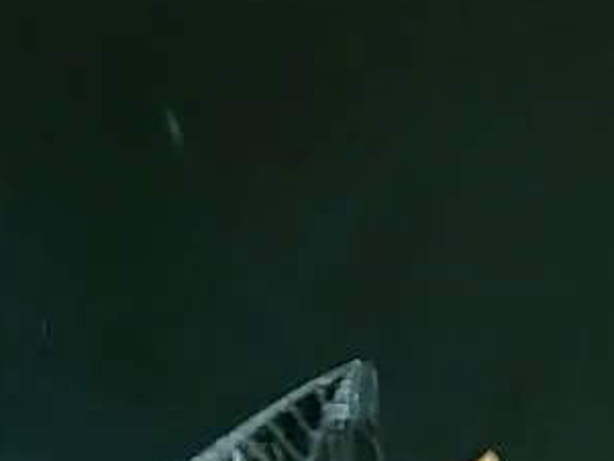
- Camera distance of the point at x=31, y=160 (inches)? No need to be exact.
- approximately 14 inches
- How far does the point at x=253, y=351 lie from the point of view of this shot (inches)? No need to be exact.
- approximately 12 inches
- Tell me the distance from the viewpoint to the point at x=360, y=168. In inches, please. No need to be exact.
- approximately 13 inches
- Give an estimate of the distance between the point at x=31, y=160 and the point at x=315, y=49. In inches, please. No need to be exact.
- approximately 4 inches
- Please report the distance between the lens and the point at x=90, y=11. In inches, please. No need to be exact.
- approximately 14 inches
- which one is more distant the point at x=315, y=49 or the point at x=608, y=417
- the point at x=315, y=49
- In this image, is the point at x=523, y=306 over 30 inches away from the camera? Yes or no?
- no
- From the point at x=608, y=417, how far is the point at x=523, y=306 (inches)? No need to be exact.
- approximately 2 inches
